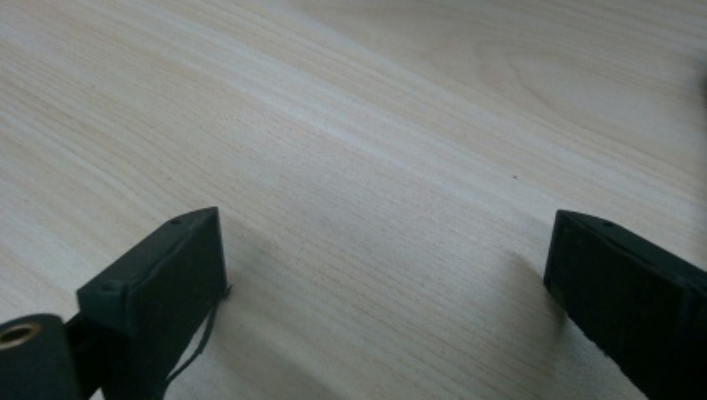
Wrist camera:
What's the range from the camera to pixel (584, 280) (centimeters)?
That's 7.5 centimeters.

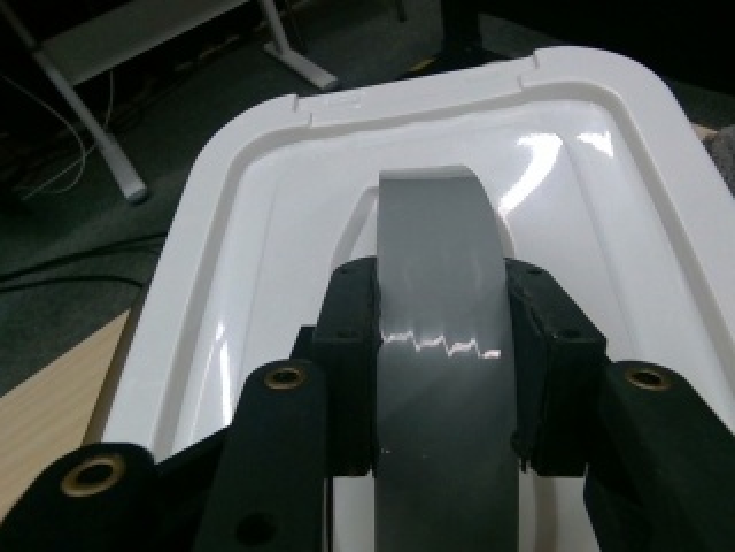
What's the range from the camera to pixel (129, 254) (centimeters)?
That's 148.7 centimeters.

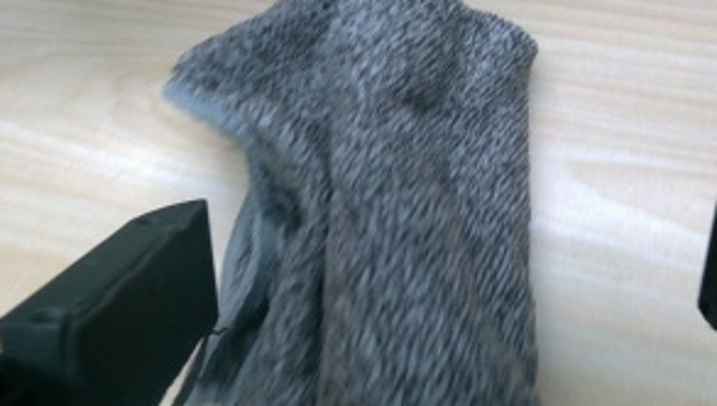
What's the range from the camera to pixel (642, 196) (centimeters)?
That's 16.1 centimeters.

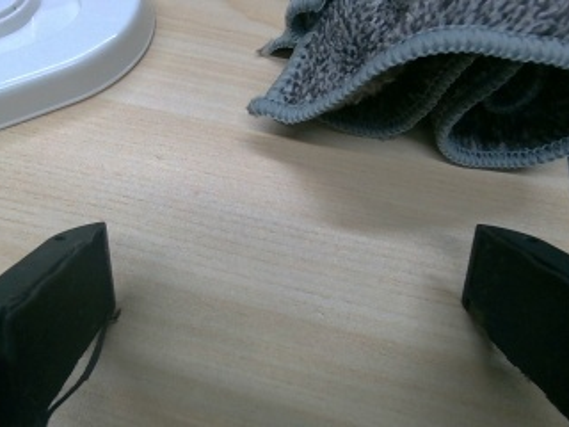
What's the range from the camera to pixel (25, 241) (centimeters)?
That's 10.0 centimeters.

